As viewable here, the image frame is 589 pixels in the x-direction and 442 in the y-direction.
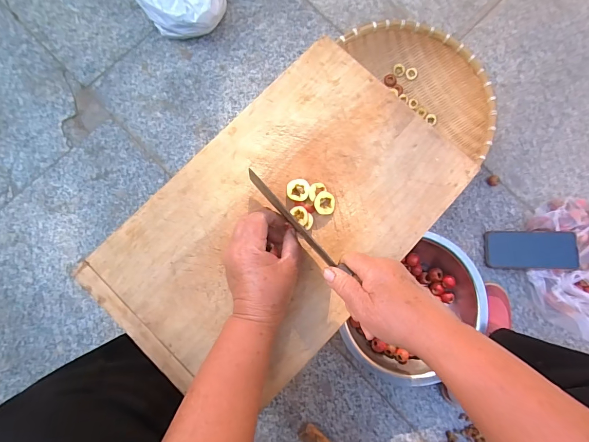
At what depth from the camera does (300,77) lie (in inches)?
18.48

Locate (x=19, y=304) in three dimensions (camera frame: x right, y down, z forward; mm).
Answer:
(-570, 172, 726)

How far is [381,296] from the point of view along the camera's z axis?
314 mm

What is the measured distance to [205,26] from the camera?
75.6 cm

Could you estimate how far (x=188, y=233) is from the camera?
44.1cm

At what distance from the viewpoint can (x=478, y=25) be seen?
0.813m

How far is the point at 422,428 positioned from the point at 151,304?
1.951 feet

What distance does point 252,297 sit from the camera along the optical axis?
0.366 meters

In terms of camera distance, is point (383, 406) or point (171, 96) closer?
point (383, 406)

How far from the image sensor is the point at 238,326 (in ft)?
1.193

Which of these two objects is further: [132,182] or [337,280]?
[132,182]

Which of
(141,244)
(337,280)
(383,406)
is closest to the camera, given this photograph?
(337,280)

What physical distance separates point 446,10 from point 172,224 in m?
0.805

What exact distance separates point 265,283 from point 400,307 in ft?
0.449

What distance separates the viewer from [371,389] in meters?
0.706

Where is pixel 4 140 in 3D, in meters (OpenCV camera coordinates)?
(-0.651, -0.180, 0.784)

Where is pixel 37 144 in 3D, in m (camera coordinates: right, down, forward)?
(-0.576, -0.171, 0.784)

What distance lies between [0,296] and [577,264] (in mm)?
1174

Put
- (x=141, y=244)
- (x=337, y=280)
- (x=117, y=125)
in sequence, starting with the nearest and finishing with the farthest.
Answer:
1. (x=337, y=280)
2. (x=141, y=244)
3. (x=117, y=125)

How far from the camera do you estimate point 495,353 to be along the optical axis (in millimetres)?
289

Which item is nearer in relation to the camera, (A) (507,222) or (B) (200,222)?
(B) (200,222)

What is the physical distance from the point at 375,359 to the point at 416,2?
2.625 feet

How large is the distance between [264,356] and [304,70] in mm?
362
